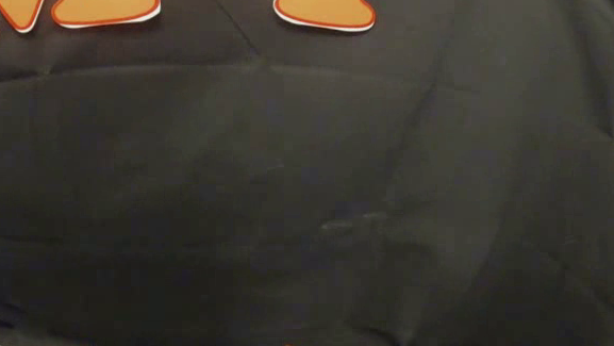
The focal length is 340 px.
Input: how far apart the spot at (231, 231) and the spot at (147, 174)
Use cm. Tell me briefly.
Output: About 21.1 cm apart.
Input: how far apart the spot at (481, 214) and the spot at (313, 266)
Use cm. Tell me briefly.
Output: About 45.7 cm apart.
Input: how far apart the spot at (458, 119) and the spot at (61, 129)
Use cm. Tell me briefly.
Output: About 75.4 cm apart.
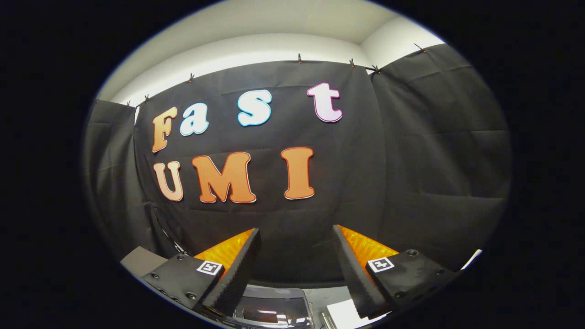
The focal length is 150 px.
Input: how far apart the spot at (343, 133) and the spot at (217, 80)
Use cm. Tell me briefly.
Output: About 94.1 cm apart.
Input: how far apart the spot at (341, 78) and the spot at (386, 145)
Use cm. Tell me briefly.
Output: About 62.1 cm apart.
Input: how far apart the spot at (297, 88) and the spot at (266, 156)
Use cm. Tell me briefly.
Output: About 51.7 cm apart.
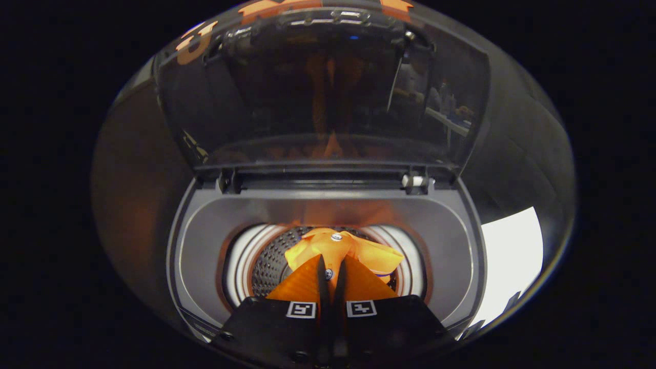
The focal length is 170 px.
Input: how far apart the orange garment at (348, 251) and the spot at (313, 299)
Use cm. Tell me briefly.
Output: About 7.3 cm apart.
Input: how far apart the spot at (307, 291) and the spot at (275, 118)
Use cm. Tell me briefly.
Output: About 17.9 cm apart.
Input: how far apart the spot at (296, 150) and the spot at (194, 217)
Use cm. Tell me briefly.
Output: About 17.7 cm apart.
